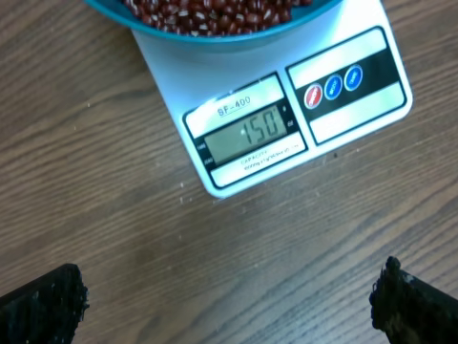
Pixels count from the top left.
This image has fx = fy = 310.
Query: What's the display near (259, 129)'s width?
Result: 2.1 cm
